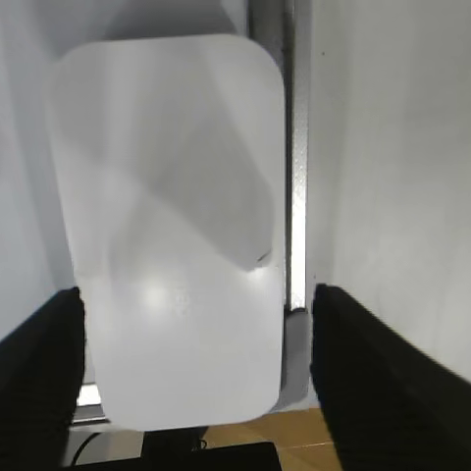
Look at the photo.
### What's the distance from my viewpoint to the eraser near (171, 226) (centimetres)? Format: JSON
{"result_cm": 13.5}

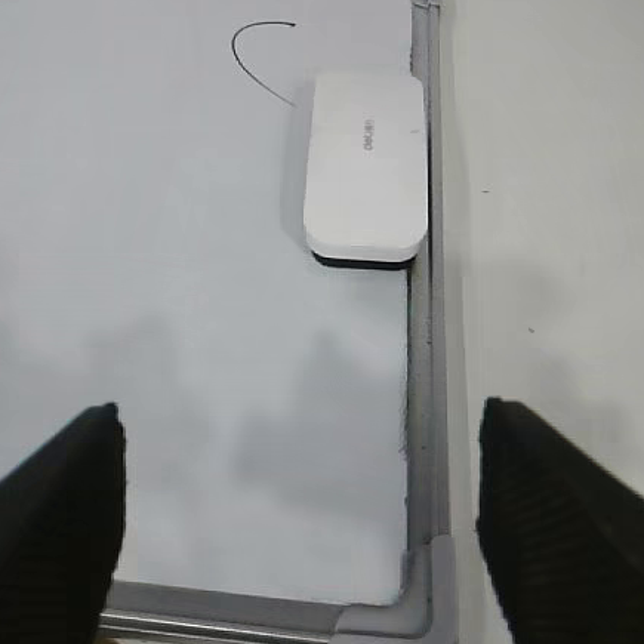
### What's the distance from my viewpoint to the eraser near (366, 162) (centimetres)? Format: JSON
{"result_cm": 37.3}

